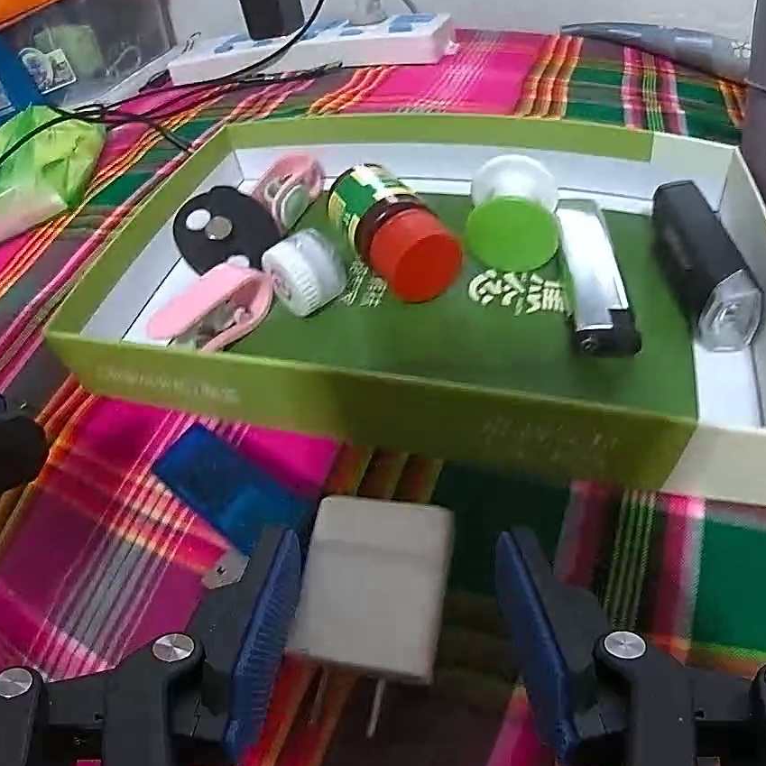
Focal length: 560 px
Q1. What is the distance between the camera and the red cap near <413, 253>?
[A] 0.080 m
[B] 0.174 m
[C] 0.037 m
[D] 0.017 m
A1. B

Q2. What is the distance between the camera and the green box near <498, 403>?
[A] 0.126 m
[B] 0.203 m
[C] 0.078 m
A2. A

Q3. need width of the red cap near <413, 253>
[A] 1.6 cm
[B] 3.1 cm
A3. B

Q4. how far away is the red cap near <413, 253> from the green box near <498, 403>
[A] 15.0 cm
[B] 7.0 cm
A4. B

